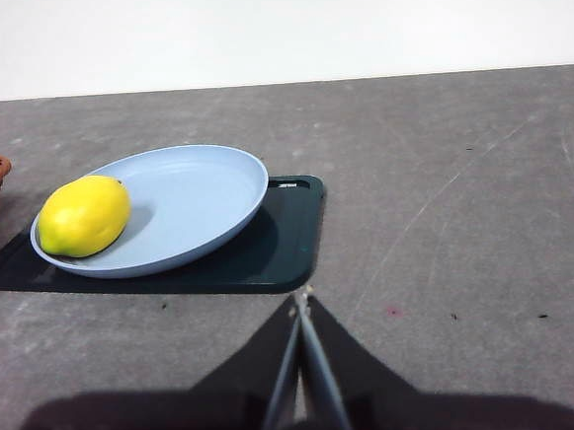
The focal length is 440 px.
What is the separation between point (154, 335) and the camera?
11.56 inches

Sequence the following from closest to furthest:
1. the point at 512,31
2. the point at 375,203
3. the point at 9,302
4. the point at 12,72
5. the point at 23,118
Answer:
the point at 9,302
the point at 375,203
the point at 512,31
the point at 23,118
the point at 12,72

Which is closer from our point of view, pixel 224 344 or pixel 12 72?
pixel 224 344

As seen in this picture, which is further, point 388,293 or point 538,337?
point 388,293

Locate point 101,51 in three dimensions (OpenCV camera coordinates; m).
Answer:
(-0.312, -0.275, 0.767)

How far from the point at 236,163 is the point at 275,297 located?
0.172 meters

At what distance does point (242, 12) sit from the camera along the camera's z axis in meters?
0.704

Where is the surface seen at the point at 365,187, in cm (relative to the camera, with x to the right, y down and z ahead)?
(7.5, -2.6, 42.8)

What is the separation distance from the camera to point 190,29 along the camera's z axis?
2.390 ft

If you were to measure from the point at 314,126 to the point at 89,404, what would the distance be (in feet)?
1.765

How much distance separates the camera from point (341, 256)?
34.3cm

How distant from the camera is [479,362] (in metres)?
0.249

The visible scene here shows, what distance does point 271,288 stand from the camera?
0.316 metres

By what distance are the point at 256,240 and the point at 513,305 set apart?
19.3cm

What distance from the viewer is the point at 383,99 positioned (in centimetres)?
63.3

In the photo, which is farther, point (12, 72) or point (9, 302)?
point (12, 72)

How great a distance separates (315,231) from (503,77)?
0.469 metres

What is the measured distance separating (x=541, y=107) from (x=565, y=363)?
408 millimetres

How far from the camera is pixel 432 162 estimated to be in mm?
456

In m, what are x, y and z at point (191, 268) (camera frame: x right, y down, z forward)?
(-0.073, 0.041, 0.341)

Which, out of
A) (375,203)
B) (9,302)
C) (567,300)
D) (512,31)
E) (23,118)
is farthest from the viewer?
(23,118)

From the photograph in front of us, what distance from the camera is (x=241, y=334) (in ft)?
0.938

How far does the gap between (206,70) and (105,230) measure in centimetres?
47.9
